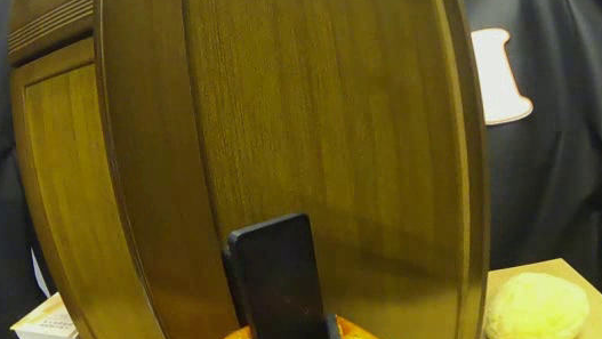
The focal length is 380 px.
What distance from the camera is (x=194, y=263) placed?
5.45 inches

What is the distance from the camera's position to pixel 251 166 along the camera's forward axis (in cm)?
16.0

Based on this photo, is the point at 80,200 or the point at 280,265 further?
the point at 80,200

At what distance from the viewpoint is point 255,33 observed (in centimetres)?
15.8

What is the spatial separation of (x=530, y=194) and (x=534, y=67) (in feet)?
1.399

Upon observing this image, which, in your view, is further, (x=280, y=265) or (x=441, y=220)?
(x=441, y=220)

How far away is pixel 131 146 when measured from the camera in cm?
12.1

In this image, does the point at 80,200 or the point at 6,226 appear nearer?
the point at 80,200

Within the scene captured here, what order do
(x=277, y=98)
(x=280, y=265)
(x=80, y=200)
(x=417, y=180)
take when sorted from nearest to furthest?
(x=280, y=265), (x=277, y=98), (x=417, y=180), (x=80, y=200)

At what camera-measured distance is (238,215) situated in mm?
154

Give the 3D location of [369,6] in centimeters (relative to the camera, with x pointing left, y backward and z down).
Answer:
(-4.2, -20.4, -11.4)

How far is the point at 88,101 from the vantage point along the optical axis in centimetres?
35.4

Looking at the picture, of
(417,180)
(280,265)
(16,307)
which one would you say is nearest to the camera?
(280,265)

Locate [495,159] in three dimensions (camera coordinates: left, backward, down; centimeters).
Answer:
(-55.5, -94.8, -3.2)

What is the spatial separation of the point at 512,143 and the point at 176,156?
1.032 meters

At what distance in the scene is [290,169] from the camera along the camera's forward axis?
6.80 inches

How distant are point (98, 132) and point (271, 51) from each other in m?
0.285

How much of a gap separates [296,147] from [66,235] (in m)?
0.389

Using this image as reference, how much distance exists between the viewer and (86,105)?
355mm

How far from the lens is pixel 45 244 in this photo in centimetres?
40.9

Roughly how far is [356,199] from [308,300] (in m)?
0.086

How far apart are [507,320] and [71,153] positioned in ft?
2.167

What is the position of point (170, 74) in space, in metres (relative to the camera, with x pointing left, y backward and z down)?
(0.049, -0.129, -0.041)
